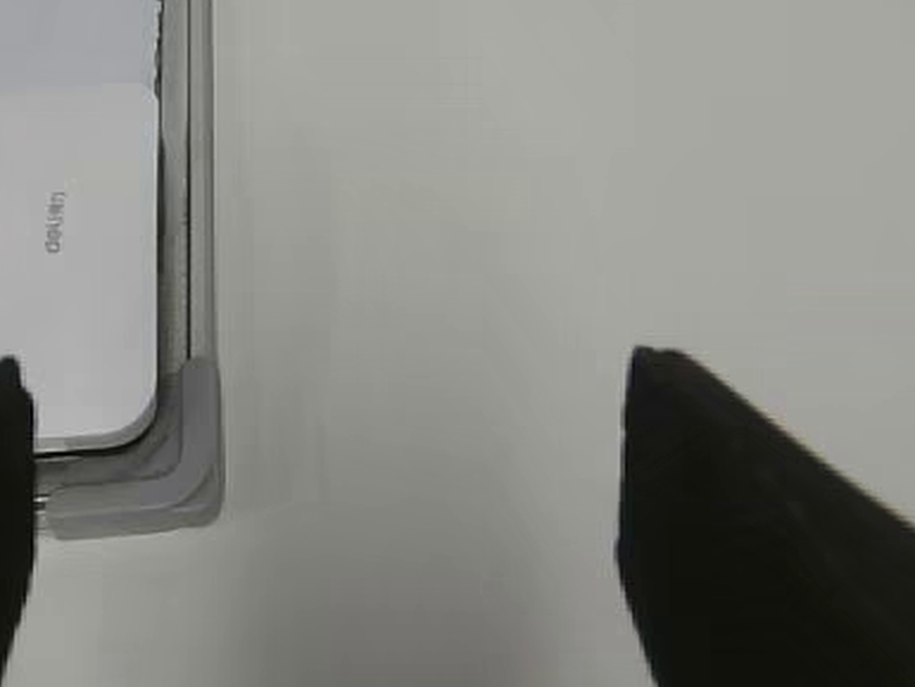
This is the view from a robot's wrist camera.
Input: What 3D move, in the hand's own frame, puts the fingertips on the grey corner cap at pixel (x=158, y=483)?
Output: Left by 4.5 cm, down by 14.0 cm, forward by 17.0 cm.
